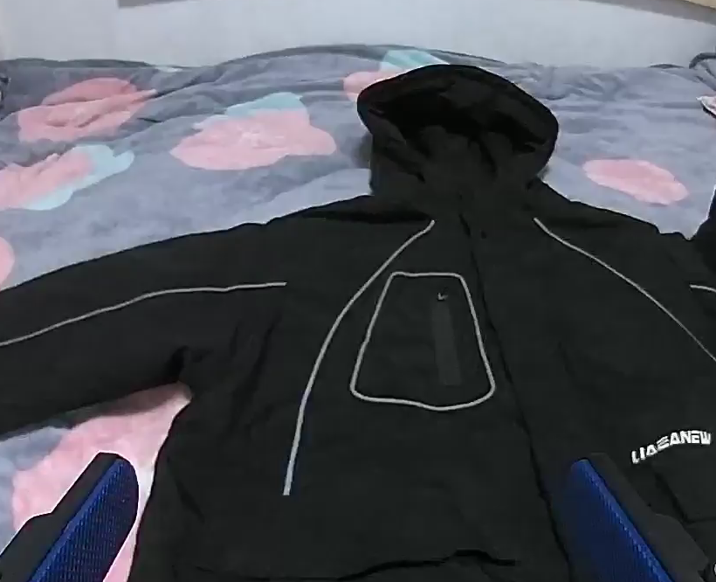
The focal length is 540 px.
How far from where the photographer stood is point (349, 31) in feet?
3.300

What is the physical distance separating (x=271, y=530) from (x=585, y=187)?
58.7cm

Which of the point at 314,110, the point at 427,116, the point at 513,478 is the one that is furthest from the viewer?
the point at 314,110

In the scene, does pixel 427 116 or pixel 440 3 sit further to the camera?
pixel 440 3

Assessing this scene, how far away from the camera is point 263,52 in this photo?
1024 millimetres

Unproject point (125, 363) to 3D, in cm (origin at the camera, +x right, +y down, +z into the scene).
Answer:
(-17.2, 5.3, 37.1)

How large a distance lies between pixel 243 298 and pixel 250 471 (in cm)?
16.9

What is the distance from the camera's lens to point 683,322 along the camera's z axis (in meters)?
0.427

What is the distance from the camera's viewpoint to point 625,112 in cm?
87.3

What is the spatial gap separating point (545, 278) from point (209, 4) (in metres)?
0.868

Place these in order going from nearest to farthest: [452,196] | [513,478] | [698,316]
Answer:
[513,478]
[698,316]
[452,196]

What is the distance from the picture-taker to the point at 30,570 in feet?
0.213

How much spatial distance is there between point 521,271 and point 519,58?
2.461ft

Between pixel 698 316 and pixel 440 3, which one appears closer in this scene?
pixel 698 316

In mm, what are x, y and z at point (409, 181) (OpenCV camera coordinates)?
(58, -125, 605)

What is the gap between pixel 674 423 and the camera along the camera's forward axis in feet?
1.099

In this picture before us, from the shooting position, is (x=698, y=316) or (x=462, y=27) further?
(x=462, y=27)

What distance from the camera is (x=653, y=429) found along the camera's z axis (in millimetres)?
334

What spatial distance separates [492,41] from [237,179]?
681 millimetres

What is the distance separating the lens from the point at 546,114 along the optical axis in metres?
0.645

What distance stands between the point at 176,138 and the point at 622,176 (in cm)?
66.4

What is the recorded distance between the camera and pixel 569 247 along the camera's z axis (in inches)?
20.79

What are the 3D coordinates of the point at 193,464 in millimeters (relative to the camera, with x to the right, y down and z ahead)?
(-102, 107, 311)
